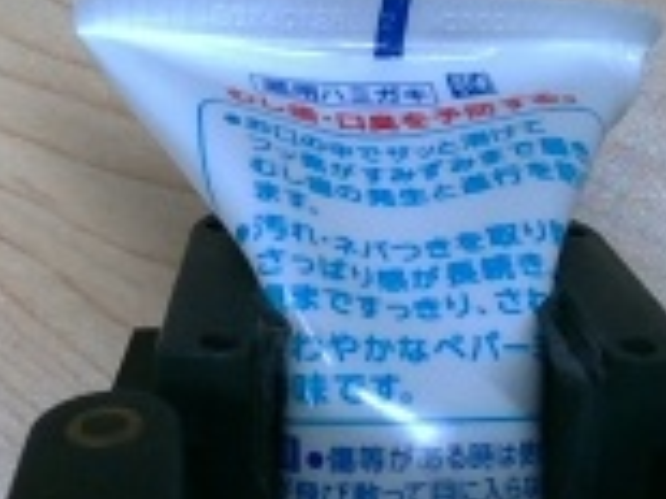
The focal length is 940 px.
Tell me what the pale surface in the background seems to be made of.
It seems to be made of light-coloured wood or a wood-grain material.

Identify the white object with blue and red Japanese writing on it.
It is a tube of toothpaste.

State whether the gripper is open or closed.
Partly closed, around an object.

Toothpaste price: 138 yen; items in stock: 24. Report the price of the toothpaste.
The toothpaste costs 138 yen.

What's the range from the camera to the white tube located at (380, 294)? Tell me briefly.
Roughly 83 mm.

